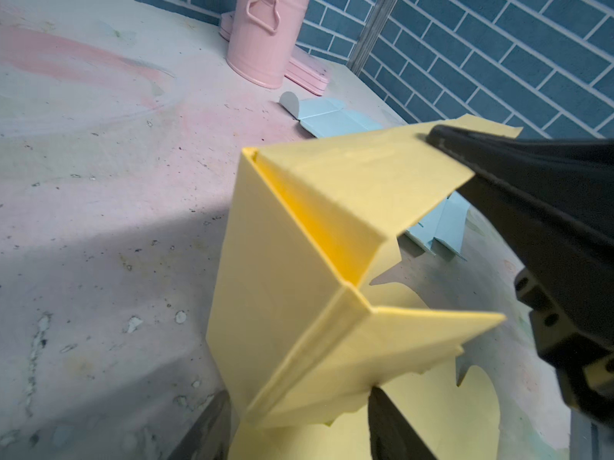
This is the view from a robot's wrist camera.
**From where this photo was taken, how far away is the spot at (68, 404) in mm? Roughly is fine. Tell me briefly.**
Somewhere near 103 mm.

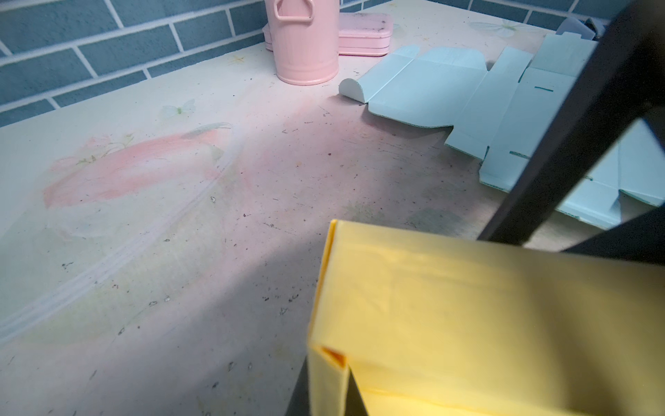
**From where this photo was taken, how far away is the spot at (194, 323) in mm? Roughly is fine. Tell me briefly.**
Somewhere near 150 mm.

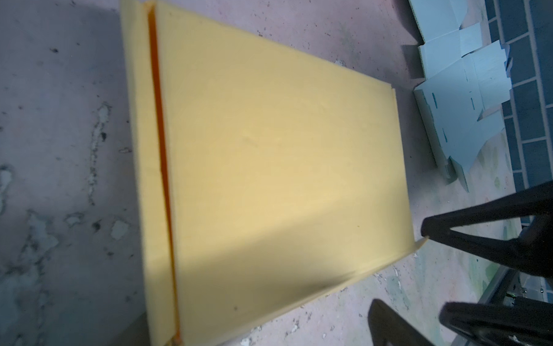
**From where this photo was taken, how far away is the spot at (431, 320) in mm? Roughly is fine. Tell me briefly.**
Somewhere near 227 mm.

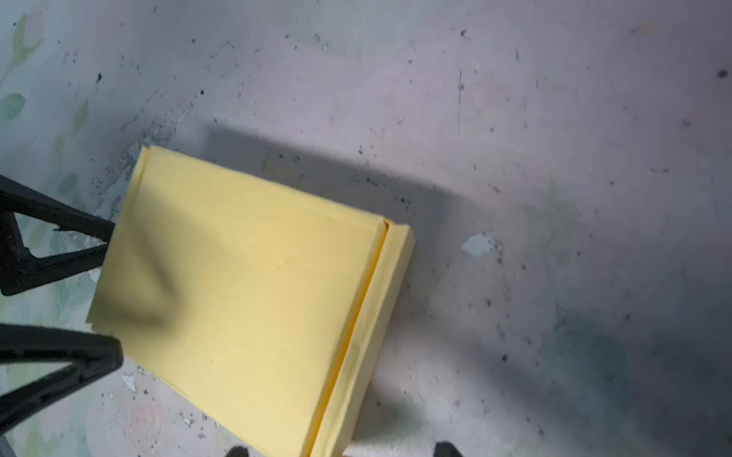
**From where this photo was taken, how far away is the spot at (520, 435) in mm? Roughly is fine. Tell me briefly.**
Somewhere near 147 mm.

